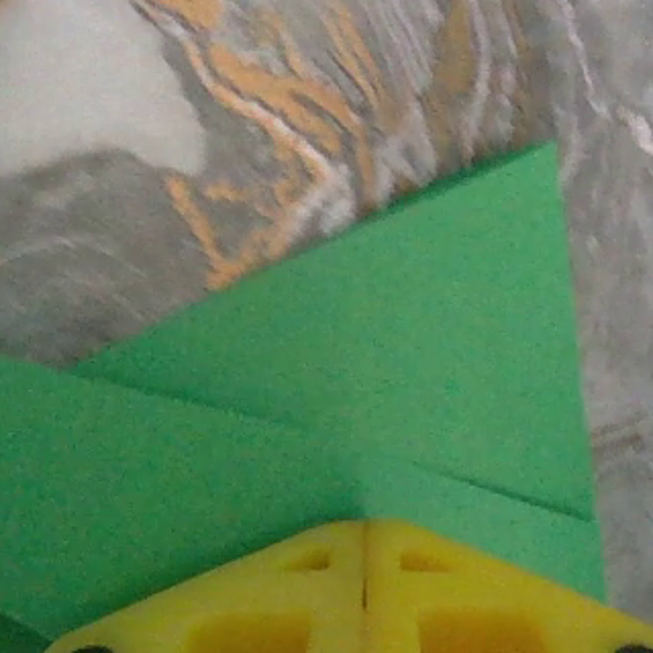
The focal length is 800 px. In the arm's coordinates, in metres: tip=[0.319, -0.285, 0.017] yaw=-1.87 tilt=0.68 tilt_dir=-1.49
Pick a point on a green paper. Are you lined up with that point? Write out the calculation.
Green paper: at (360, 368)
Where the gripper would land, going straight down: (350, 560)
Error right in the image ≈ -0.002 m
Error up in the image ≈ 0.026 m
Image right, in the arm's axes = (cos(yaw), sin(yaw)) = (cos(-1.87), sin(-1.87)) = (-0.295, -0.956)
Image up, in the arm's axes = (-sin(yaw), cos(yaw)) = (0.956, -0.295)
Move = error right × image right + error up × image up = -0.002 × (-0.295, -0.956) + 0.026 × (0.956, -0.295) = (0.025, -0.006) m
Goal = tip + move = (0.319, -0.285) + (0.025, -0.006) = (0.344, -0.291) m
Distance to move = √(0.025² + (-0.006)²) = 0.026 m
Lined up (within 0.02 m)? 0.026 ≥ 0.02, so no
